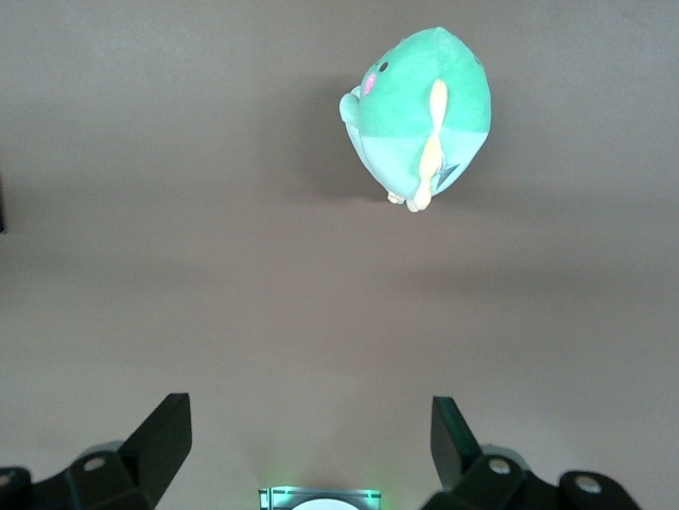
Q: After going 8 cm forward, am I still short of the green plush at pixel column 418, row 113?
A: Yes.
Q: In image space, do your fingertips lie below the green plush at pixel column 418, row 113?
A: Yes.
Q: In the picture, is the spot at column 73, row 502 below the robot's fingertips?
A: Yes.
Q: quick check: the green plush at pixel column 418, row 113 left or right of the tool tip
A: Right.
